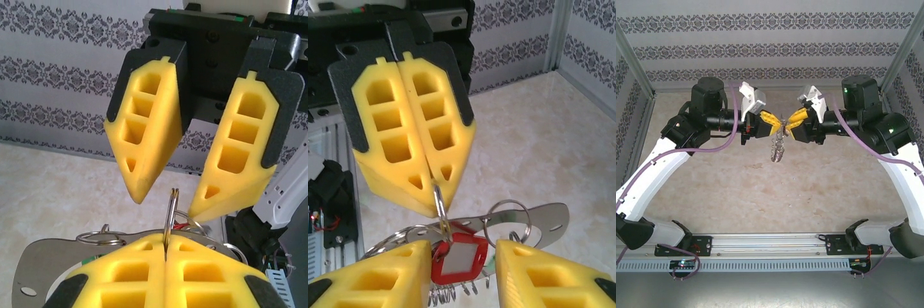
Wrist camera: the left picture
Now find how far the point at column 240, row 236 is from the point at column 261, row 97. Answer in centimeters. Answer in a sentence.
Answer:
Between the point at column 261, row 97 and the point at column 240, row 236, the distance is 47.6 cm.
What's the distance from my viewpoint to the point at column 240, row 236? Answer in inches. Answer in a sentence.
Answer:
The camera is separated from the point at column 240, row 236 by 20.2 in.
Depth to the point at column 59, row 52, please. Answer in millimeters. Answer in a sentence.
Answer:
The estimated depth of the point at column 59, row 52 from the camera is 652 mm.
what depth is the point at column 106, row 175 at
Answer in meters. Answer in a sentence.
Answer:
Relative to the camera, the point at column 106, row 175 sits at a depth of 0.707 m.
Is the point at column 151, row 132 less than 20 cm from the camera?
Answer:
Yes.
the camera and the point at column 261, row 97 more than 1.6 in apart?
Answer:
Yes.
